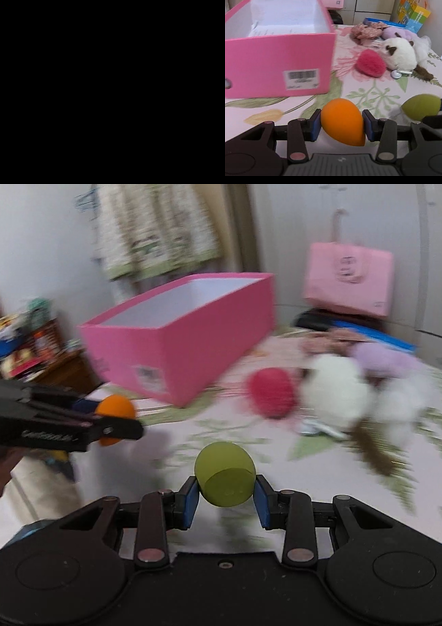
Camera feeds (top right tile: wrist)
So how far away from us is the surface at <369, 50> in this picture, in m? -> approx. 0.287 meters
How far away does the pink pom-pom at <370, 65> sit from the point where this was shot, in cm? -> approx. 27.2 centimeters
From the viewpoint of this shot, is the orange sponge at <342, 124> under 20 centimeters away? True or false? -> true
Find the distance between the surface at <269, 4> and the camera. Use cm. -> approx. 35.4 centimeters
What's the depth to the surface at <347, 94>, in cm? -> approx. 25.5 centimeters
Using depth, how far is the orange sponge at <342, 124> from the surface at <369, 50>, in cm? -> approx. 20.1 centimeters
